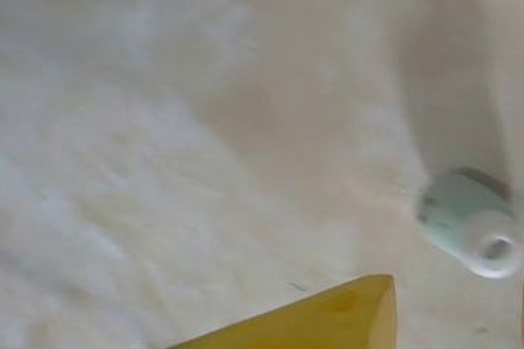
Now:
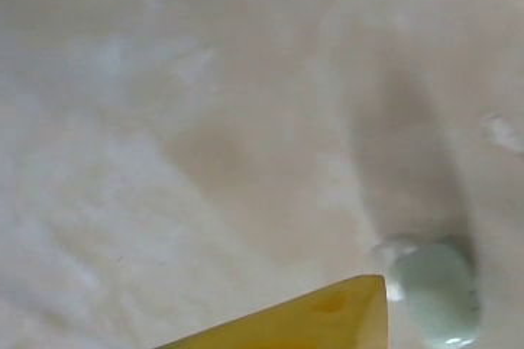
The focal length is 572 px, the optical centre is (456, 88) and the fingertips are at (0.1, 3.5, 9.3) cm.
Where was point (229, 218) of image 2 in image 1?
[263, 177]
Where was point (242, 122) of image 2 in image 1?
[278, 77]
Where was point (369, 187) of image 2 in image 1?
[409, 133]
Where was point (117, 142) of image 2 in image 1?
[145, 107]
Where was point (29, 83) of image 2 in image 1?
[52, 52]
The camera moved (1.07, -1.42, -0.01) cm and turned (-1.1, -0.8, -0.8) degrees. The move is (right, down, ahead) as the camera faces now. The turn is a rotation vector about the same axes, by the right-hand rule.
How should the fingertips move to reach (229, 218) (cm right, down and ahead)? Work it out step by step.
Same point in image 1: (263, 177)
Lens distortion: small
With the camera's turn undone = (263, 177) rotated by (1.1, 0.8, 0.8) degrees = (271, 163)
Shift in y = 163 - 218 = -55 px
Pixels from centre = 163 - 88 = 75 px
Depth = (focal length * move down - pixels from centre * move ahead) / shift = (572 * (-1.42) - 75 * (-0.01)) / (-55) = (-812.24 - (-0.75)) / (-55) = -811.49 / (-55) = 14.8 cm
Right of the camera = (x - centre x) * depth / focal length = (229 - 456) * 14.8 / 572 = -5.9 cm
Down from the camera = (y - centre y) * depth / focal length = (218 - 88) * 14.8 / 572 = 3.4 cm
From the fingertips = (right, down, depth) - fingertips = (-5.9, 3.4, 14.8) - (0.1, 3.5, 9.3) = (-6.0, -0.1, 5.5) cm
Between the fingers? no
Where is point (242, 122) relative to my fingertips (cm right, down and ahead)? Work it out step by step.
Same point in image 1: (278, 77)
Lens distortion: small
With the camera's turn undone = (278, 77) rotated by (1.1, 0.8, 0.8) degrees = (287, 64)
Shift in y = 64 - 122 = -58 px
Pixels from centre = 64 - 88 = -24 px
Depth = (focal length * move down - pixels from centre * move ahead) / shift = (572 * (-1.42) - (-24) * (-0.01)) / (-58) = (-812.24 - 0.24) / (-58) = -812.48 / (-58) = 14.0 cm
Right of the camera = (x - centre x) * depth / focal length = (242 - 456) * 14.0 / 572 = -5.2 cm
Down from the camera = (y - centre y) * depth / focal length = (122 - 88) * 14.0 / 572 = 0.8 cm
From the fingertips = (right, down, depth) - fingertips = (-5.2, 0.8, 14.0) - (0.1, 3.5, 9.3) = (-5.3, -2.7, 4.7) cm
Between the fingers? no
